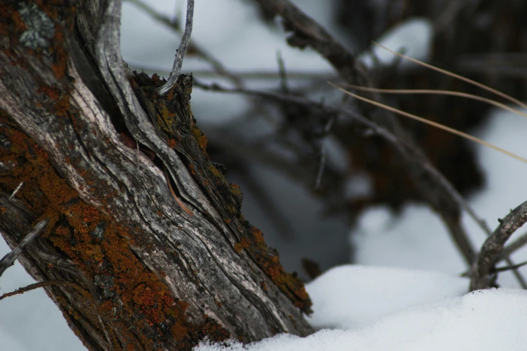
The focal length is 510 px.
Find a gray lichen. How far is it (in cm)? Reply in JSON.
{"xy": [36, 27], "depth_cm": 36.1}
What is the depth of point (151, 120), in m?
0.41
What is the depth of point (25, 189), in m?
0.41
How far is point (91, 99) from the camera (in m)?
0.39
